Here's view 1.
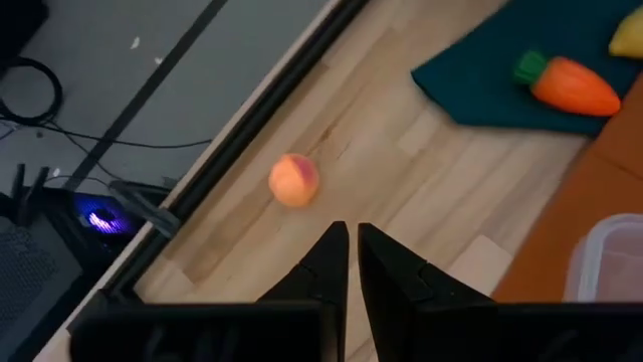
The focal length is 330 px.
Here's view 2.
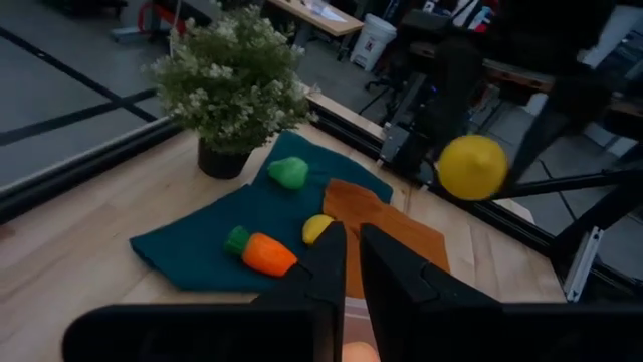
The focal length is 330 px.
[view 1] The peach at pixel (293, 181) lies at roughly 0.317 metres from the camera.
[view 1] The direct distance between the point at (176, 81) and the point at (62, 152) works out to 0.655 metres.
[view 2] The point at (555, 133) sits 0.200 metres from the camera.
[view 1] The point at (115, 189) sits 0.362 metres from the camera.
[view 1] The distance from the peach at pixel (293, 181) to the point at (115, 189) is 0.209 metres.
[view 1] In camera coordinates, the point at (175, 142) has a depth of 1.381 metres.
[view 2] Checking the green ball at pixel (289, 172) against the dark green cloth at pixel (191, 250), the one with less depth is the dark green cloth.
